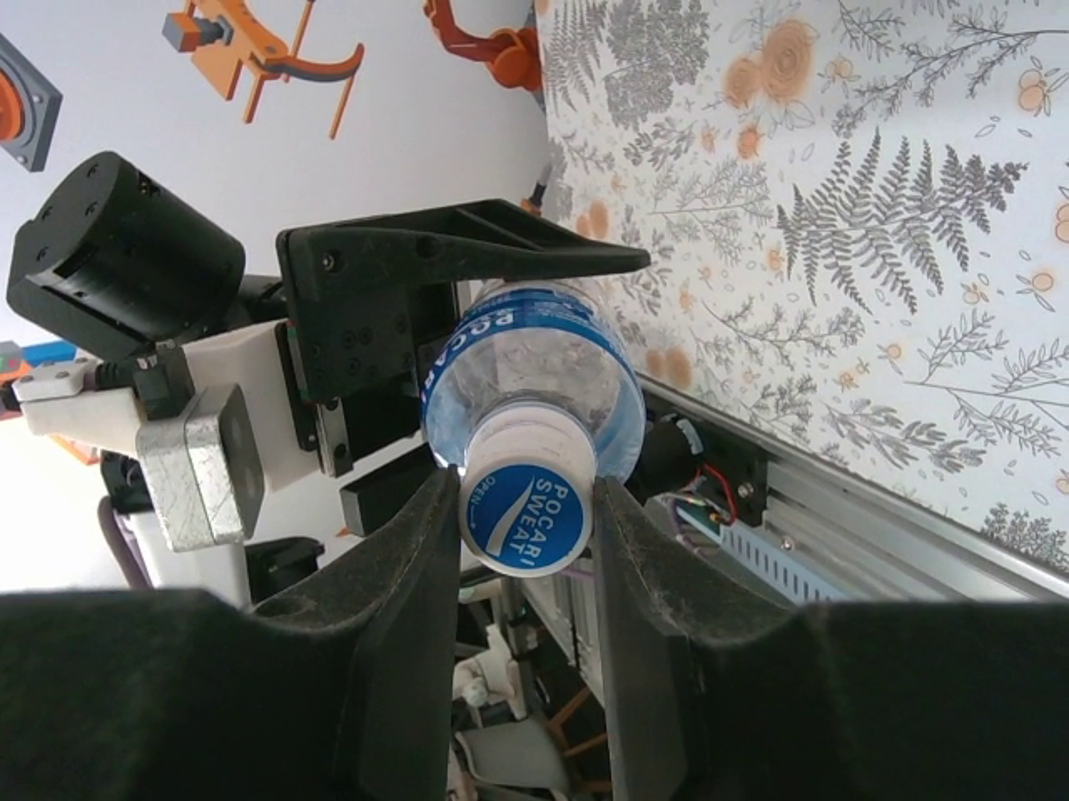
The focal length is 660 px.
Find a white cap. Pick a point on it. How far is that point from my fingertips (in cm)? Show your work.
Where the fingertips would meet: at (530, 482), depth ≈ 14.9 cm
White cap: at (531, 459), depth ≈ 13.2 cm
Ahead = object depth − fingertip depth = 13.2 − 14.9 = -1.7 cm
Right of the fingertips ≈ 0.1 cm
Down from the fingertips ≈ -0.7 cm
Distance = √(ahead² + right² + down²) = √((-1.7)² + 0.1² + (-0.7)²) = 1.8 cm
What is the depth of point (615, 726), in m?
0.117
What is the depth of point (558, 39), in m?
0.656
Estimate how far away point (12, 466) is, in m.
0.674
